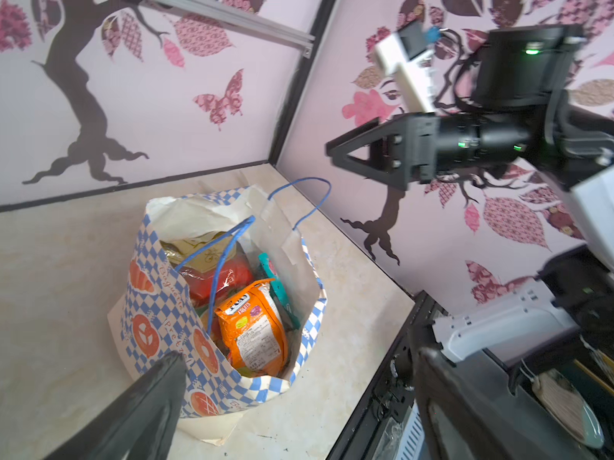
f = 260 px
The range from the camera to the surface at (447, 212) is 744 millimeters.
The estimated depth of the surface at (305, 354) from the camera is 304 millimeters.
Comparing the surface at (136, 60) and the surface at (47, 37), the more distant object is the surface at (136, 60).
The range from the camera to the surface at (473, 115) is 276 millimeters.
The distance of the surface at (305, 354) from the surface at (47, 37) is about 641 millimeters.
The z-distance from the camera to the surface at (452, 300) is 812 millimeters.
